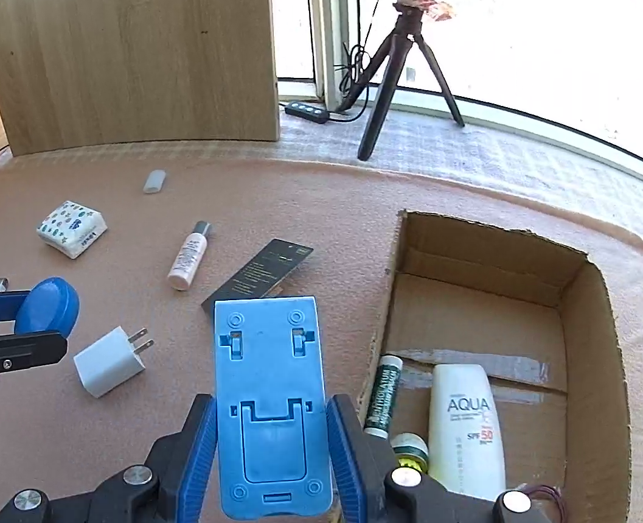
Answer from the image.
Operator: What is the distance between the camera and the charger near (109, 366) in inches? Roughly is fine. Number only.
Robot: 9
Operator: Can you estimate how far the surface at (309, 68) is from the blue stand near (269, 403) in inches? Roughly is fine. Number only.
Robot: 22
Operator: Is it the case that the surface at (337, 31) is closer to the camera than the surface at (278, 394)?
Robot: no
